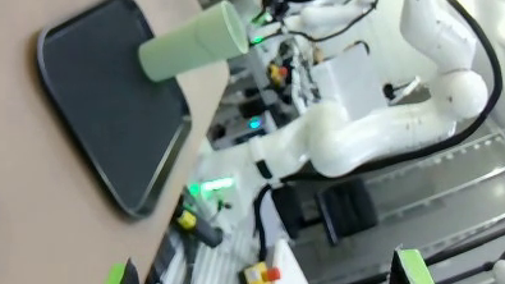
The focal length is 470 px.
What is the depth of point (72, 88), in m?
0.533
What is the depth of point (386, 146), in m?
0.994
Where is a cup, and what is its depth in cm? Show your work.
Location: (212, 36)
Opposite edges: (145, 72), (242, 23)
Apparent size = sqrt((242 - 145)^2 + (72 - 23)^2) = 109 px
True size ≈ 17.2 cm
Depth = focal length * true size / apparent size = 470 * 17.2 / 109 = 74.2 cm
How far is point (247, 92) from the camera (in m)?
2.846
